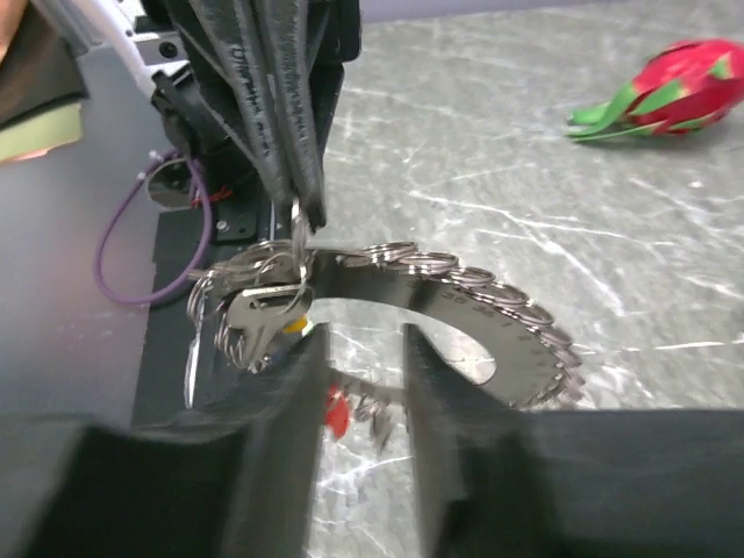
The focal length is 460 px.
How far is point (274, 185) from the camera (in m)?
0.12
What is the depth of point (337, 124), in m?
0.57
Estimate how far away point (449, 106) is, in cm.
57.1
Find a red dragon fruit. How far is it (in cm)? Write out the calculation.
Location: (688, 86)
Edges: (653, 57), (659, 133)
Apparent span = √((659 - 653)² + (133 - 57)²) = 76 px
Actual span ≈ 8.2 cm
Depth = focal length · actual span / apparent span = 460 · 8.2 / 76 = 49.6 cm
